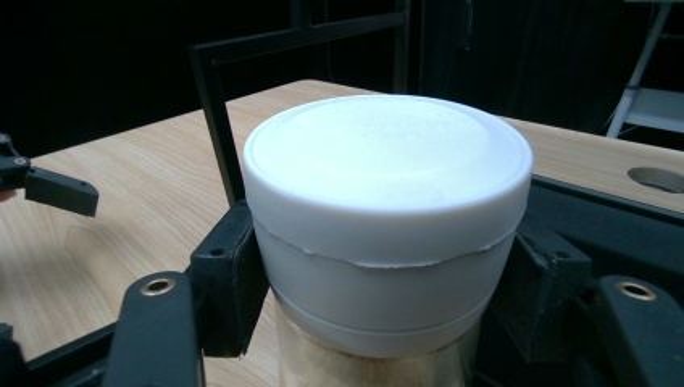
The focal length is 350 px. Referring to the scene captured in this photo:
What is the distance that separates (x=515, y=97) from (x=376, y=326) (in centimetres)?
171.2

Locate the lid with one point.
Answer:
(387,200)

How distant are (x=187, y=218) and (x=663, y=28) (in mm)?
1393

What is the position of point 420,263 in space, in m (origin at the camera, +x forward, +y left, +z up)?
(0.062, -0.014, -0.012)

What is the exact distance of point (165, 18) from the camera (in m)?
0.974

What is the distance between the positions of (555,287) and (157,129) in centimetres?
44.9

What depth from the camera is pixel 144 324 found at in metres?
0.060

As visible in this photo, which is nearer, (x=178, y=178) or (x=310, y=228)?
(x=310, y=228)

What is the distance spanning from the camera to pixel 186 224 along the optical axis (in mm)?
263

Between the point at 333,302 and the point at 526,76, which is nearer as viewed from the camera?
the point at 333,302

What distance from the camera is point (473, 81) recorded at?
5.557ft

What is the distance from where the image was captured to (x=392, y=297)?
65 millimetres

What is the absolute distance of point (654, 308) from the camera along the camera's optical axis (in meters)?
0.060

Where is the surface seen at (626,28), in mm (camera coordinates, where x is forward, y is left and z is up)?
(1118, -914, 529)

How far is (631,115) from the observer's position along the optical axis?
107.6 cm

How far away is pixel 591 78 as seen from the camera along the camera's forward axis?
1249mm

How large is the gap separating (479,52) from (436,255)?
5.923 feet

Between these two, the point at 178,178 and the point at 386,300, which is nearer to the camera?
the point at 386,300
